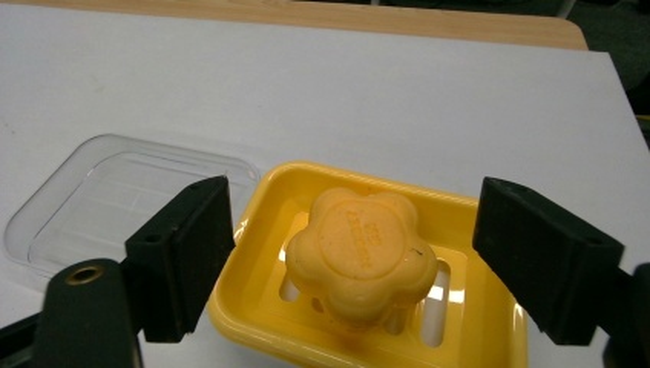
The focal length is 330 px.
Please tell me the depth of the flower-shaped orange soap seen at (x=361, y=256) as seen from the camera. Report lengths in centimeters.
13.5cm.
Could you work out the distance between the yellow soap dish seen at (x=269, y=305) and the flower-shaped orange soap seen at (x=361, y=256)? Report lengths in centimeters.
5.8cm.
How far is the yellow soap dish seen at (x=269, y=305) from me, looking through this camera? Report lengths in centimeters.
16.2cm.
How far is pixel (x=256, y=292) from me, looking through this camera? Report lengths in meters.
0.163m.
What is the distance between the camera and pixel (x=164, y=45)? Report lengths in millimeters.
319mm.
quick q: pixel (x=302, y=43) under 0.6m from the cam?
Yes.
